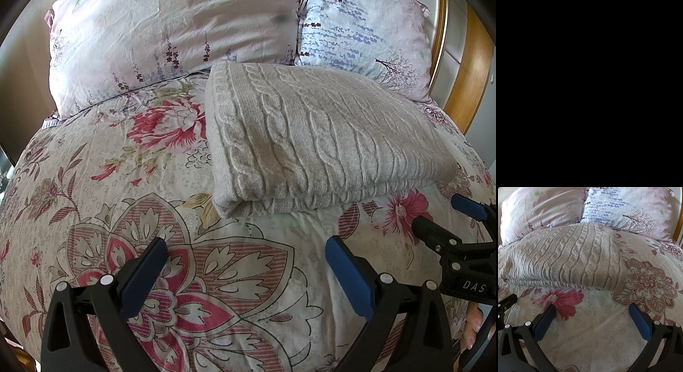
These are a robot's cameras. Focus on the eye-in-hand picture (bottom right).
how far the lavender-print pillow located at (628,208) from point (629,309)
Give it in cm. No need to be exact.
Approx. 31 cm
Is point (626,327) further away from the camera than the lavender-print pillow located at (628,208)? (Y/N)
N
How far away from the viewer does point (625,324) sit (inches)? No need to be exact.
Approx. 3 in
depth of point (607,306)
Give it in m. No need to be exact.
Approx. 0.10 m
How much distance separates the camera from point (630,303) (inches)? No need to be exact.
Approx. 4 in
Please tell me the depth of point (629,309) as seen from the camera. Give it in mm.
Approx. 99 mm
